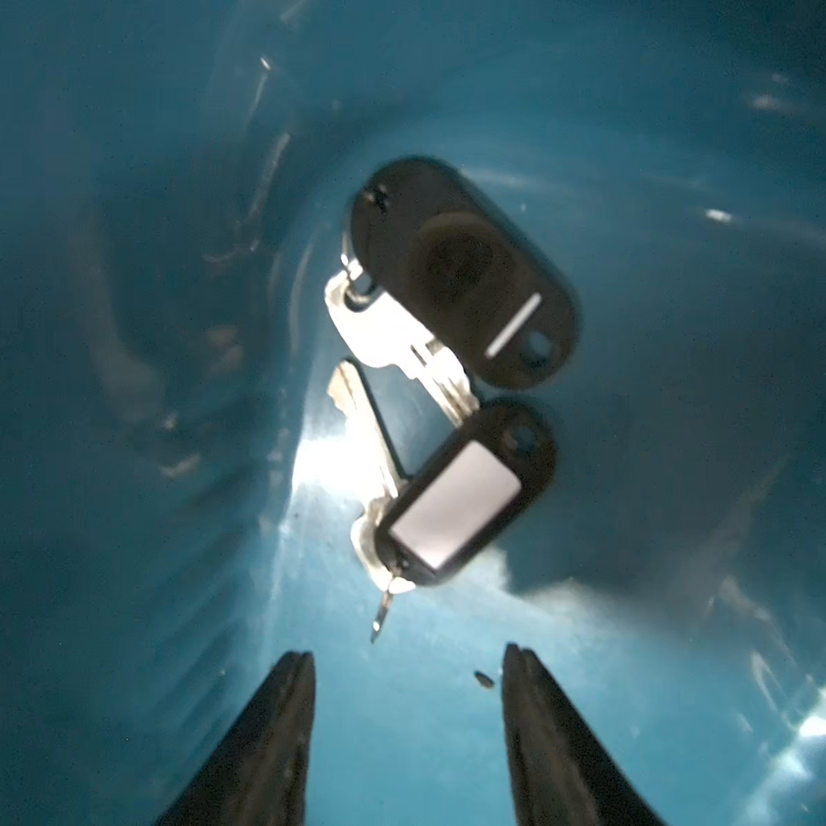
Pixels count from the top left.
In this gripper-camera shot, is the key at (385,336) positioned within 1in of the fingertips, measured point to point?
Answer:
no
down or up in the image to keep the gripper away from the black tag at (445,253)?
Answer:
down
